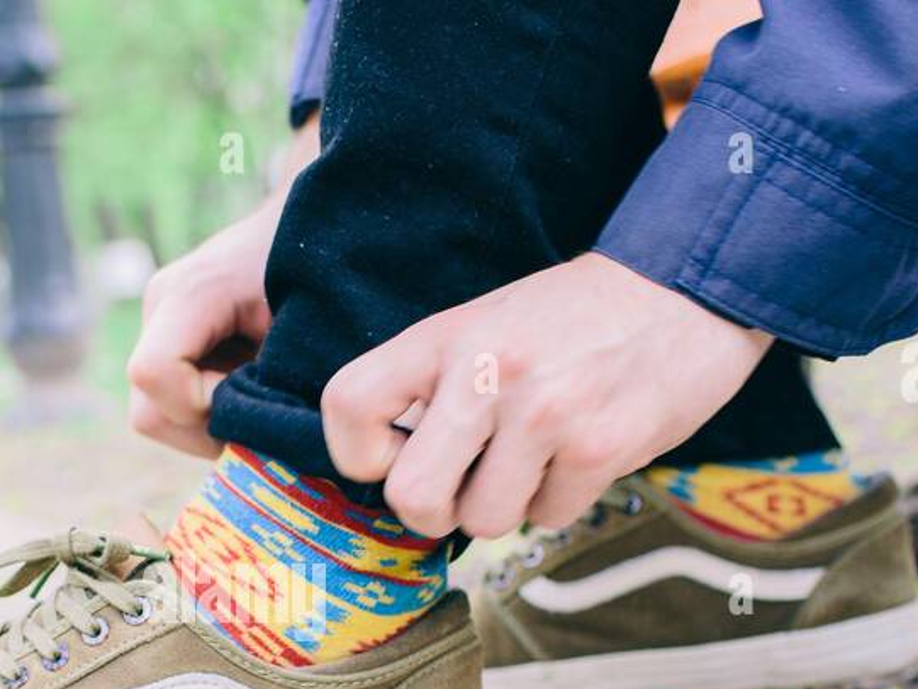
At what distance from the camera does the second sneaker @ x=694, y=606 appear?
1125 millimeters
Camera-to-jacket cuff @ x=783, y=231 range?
838 millimeters
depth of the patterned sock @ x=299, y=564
961 millimeters
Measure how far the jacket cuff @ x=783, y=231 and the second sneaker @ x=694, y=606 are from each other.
309 millimeters
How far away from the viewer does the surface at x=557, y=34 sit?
881 millimeters
